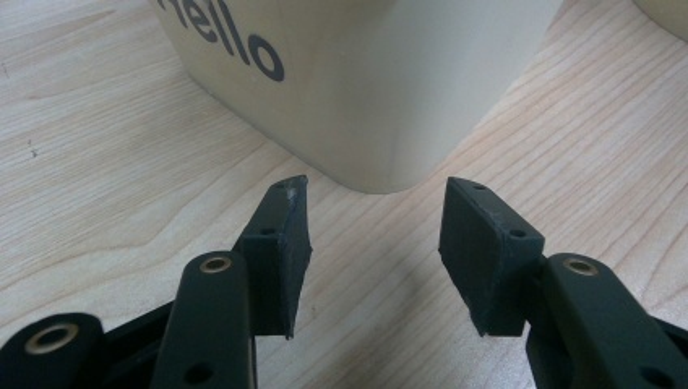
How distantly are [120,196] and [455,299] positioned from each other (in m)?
0.131

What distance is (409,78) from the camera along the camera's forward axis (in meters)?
0.087

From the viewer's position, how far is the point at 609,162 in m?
0.141

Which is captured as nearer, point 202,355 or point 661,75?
point 202,355

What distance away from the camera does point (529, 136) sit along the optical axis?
14.9cm

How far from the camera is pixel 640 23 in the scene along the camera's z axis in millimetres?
190

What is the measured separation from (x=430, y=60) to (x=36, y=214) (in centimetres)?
15.4

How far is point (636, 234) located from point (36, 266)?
21.4cm

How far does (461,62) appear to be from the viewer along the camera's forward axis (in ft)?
0.307

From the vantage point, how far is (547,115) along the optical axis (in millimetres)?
155

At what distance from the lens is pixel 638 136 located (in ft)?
0.483

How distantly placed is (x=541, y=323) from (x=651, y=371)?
23 millimetres

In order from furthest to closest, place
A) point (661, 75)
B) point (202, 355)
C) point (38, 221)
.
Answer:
point (661, 75)
point (38, 221)
point (202, 355)

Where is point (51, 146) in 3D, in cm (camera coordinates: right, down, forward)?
(-12.9, -2.1, 15.4)

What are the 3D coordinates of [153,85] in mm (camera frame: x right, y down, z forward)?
(-94, -54, 173)

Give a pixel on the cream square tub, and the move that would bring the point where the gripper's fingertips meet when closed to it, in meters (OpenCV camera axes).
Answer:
(365, 80), offset (-0.004, -0.036, -0.026)

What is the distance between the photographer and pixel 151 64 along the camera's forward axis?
18.1cm

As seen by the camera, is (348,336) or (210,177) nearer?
(348,336)
